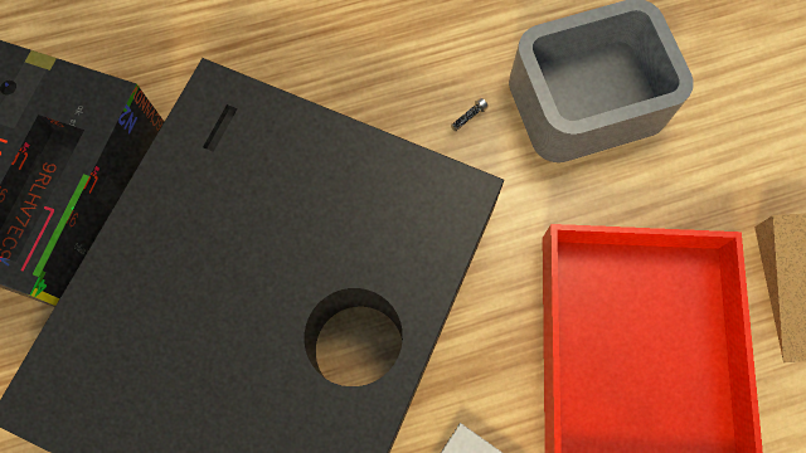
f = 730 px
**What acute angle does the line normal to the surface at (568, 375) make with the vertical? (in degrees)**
~0 degrees

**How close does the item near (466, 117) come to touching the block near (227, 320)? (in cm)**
~3 cm

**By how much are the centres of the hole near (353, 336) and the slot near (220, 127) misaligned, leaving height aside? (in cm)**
~13 cm

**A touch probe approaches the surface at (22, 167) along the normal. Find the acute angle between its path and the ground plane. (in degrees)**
~0 degrees

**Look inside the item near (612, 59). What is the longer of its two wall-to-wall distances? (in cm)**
~7 cm

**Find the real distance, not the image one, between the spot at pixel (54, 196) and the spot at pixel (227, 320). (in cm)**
~10 cm

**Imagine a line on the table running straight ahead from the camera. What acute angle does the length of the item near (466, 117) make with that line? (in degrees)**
~49 degrees

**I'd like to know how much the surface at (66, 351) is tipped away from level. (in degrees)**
~0 degrees

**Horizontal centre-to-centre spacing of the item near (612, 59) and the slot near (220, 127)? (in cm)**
~20 cm

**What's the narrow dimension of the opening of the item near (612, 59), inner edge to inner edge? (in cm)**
~5 cm

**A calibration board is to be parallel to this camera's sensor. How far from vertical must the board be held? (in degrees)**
~73 degrees

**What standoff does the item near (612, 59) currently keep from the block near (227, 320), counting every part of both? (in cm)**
~4 cm

